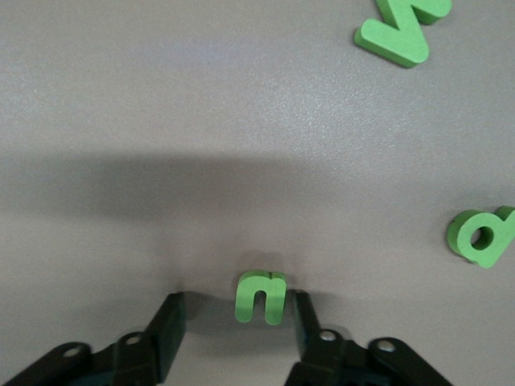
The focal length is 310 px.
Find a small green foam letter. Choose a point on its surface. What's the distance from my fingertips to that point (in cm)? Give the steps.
Where the fingertips would meet: pixel (238, 307), depth ≈ 16.4 cm
Small green foam letter: pixel (496, 228), depth ≈ 14.4 cm
Forward = object depth - fingertip depth = 14.4 - 16.4 = -2.0 cm
Right of the fingertips ≈ 12.1 cm
Down from the fingertips ≈ -4.4 cm
Total distance = sqrt(forward^2 + right^2 + down^2) = sqrt((-2.0)^2 + 12.1^2 + (-4.4)^2) = 13.0 cm
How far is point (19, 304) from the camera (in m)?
0.152
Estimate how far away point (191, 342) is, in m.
0.156
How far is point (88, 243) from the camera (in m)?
0.148
